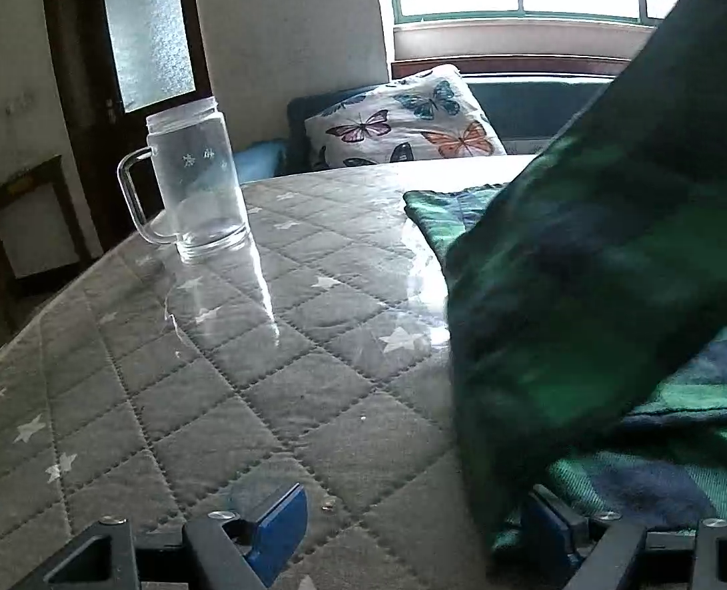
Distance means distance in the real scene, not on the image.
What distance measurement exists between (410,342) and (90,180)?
261.9cm

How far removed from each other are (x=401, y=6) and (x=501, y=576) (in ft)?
9.416

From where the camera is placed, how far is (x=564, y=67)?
2.037 m

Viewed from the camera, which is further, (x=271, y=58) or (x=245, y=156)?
(x=271, y=58)

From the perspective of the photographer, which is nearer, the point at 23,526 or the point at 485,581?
the point at 485,581

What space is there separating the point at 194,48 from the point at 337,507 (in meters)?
2.282

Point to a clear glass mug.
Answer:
[195,186]

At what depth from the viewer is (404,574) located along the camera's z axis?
0.143 metres

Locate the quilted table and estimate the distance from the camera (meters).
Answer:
[212, 412], 0.239 meters

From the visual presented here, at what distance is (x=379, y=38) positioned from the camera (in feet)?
6.217

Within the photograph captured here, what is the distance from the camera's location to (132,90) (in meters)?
2.373

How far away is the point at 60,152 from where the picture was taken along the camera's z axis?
86.93 inches

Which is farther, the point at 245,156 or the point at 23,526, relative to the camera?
the point at 245,156

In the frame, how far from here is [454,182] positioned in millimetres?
538

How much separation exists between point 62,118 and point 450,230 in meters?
2.567

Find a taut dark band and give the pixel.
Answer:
[678, 219]

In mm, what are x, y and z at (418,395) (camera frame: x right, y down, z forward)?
(26, 46, 226)

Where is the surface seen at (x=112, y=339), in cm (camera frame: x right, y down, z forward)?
(-18.6, 2.7, 33.4)

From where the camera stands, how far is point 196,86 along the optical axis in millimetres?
2044

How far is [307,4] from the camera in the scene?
6.037 feet
